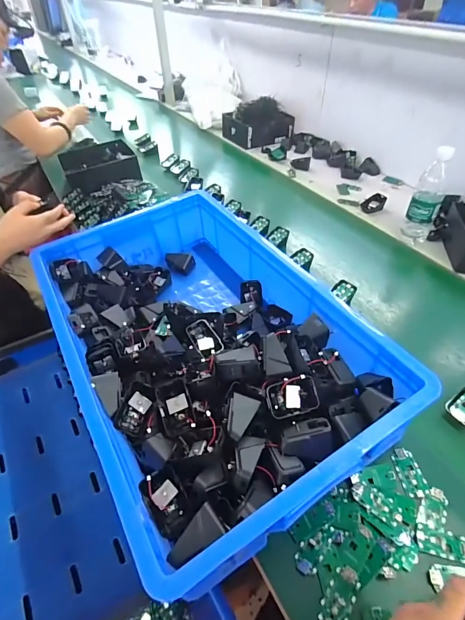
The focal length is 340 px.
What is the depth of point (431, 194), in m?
0.784
